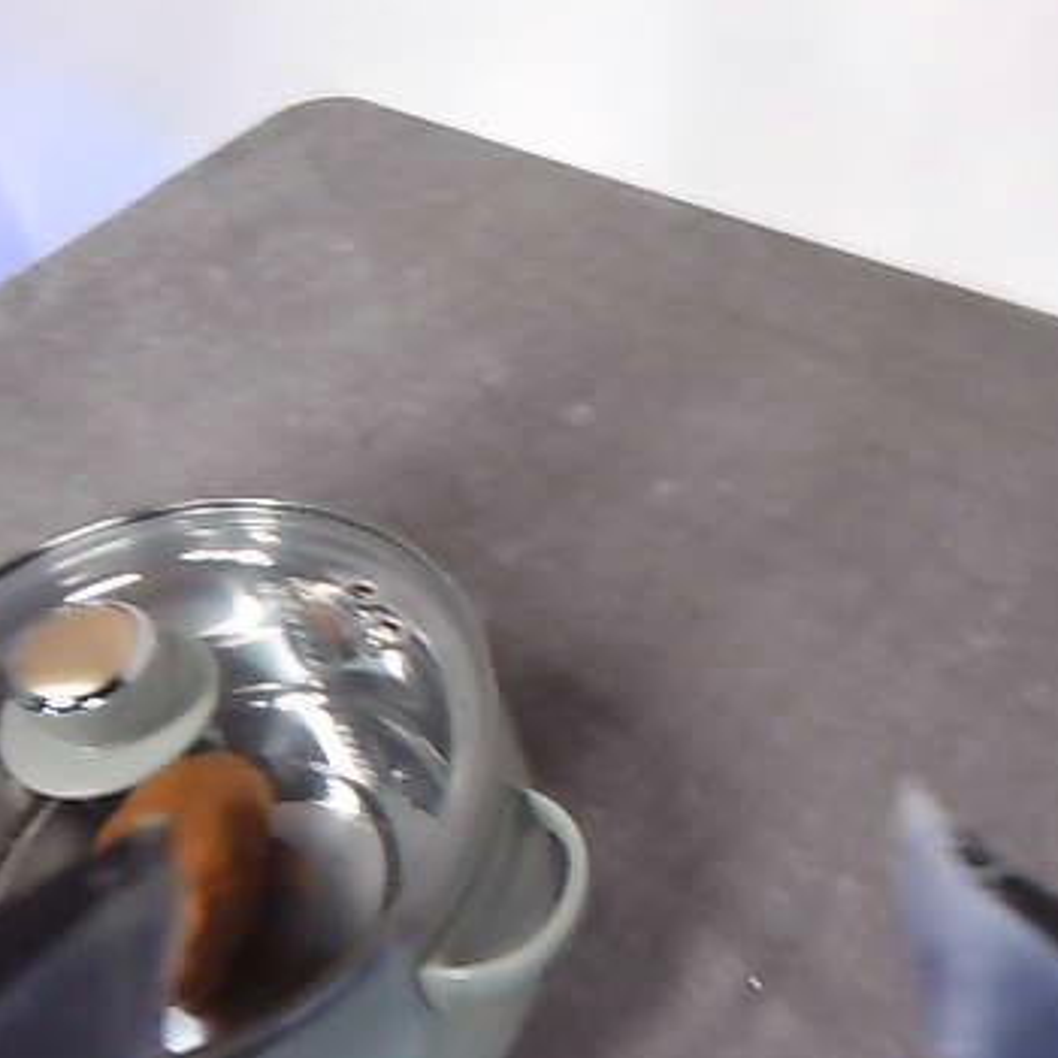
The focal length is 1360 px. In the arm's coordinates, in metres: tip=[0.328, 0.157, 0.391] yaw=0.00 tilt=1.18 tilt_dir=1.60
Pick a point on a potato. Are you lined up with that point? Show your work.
Potato: at (201, 853)
Where the gripper would land if lowered vertically: below the picture
Offset right in the picture ≈ -0.139 m
Offset up in the picture ≈ 0.203 m
Picture right, in the arm's axes = (cos(yaw), sin(yaw)) = (cos(0.00), sin(0.00)) = (1.000, 0.000)
Picture up, in the arm's axes = (-sin(yaw), cos(yaw)) = (0.000, 1.000)
Move = offset right × picture right + offset up × picture up = -0.139 × (1.000, 0.000) + 0.203 × (0.000, 1.000) = (-0.139, 0.203) m
New position = tip + move = (0.328, 0.157) + (-0.139, 0.203) = (0.189, 0.360) m
Distance to move = √((-0.139)² + 0.203²) = 0.246 m
Lined up (within 0.02 m)? 0.246 ≥ 0.02, so no
